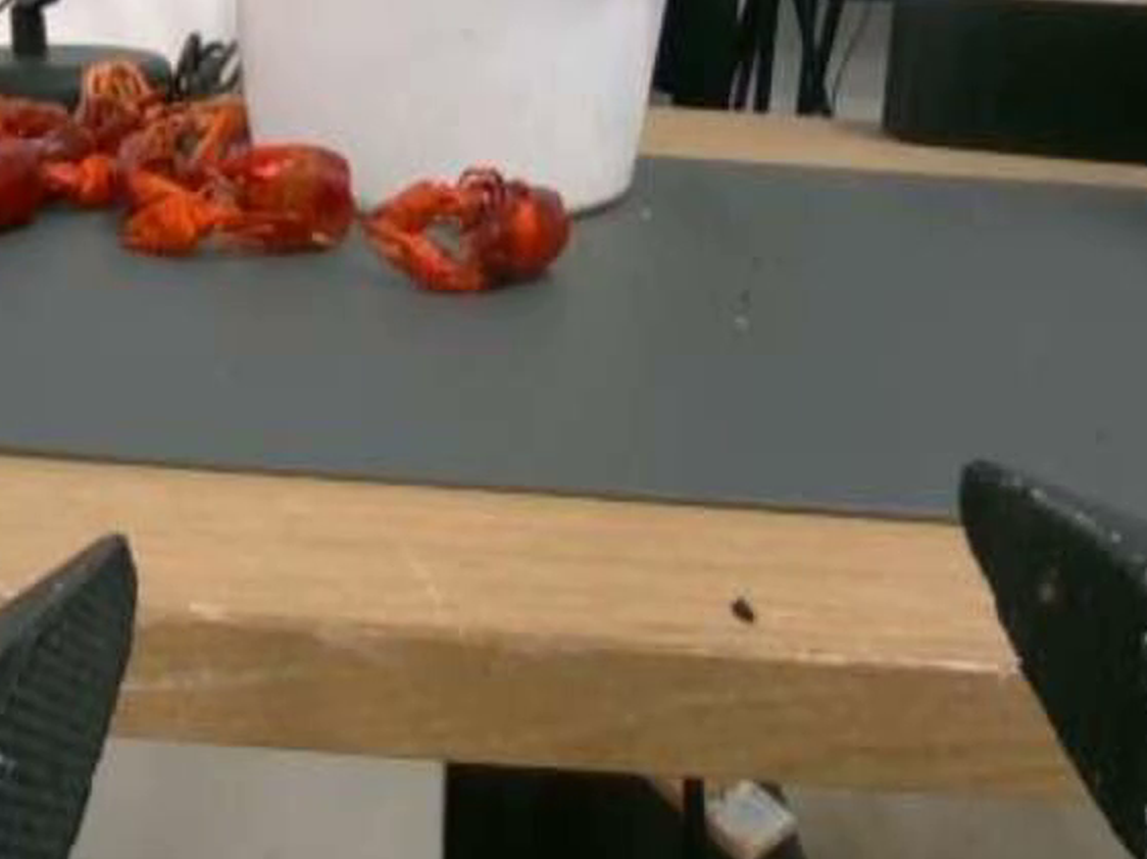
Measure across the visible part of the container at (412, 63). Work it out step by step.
Actual size ≈ 17.8 cm
Edge pixels: (244, 54), (649, 77)
Size in the image = √((649 − 244)² + (77 − 54)²) = 406 px
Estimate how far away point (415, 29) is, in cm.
38.9
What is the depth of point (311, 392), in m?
0.267
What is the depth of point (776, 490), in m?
0.229
